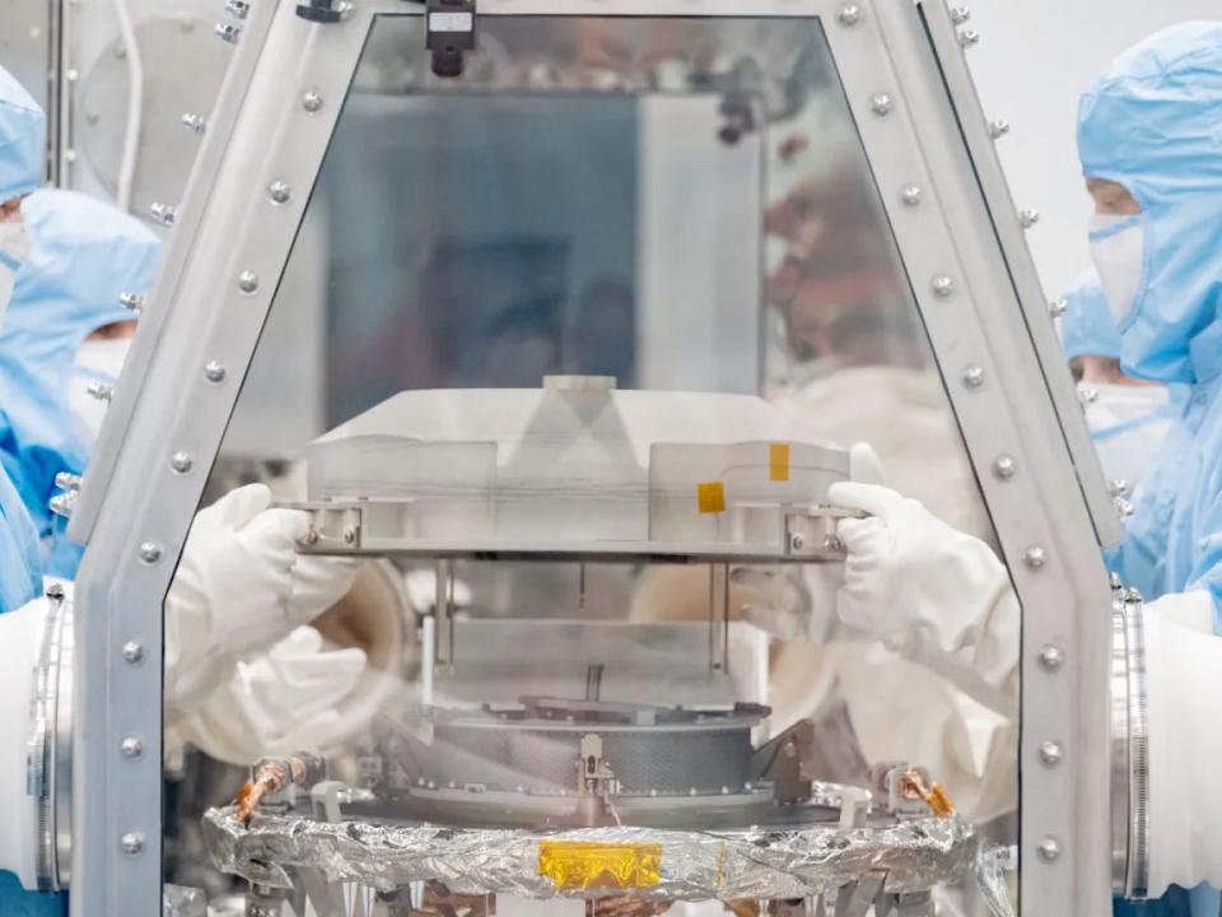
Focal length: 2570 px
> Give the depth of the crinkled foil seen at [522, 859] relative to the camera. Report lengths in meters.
2.30 metres
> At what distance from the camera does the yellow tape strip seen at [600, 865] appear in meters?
2.29 metres
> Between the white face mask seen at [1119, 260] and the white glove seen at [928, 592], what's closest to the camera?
the white glove
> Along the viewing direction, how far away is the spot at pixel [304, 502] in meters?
2.52 metres
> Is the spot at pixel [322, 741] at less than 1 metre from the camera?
nope
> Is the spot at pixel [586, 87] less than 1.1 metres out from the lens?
nope
